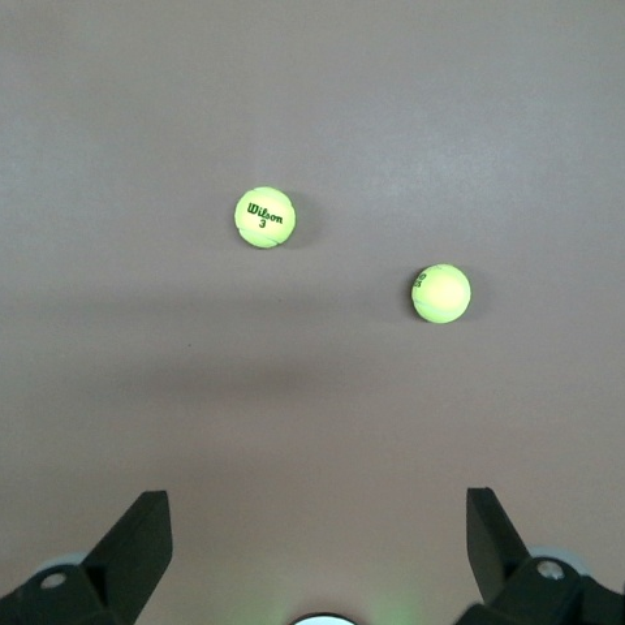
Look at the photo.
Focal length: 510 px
Q: how far do my fingers have to go to hit the ball at <266, 218>, each way
Use a full sentence.
A: To land the fingertips on the ball at <266, 218>, translate the gripper 80 millimeters left, 120 millimeters up and 408 millimeters forward.
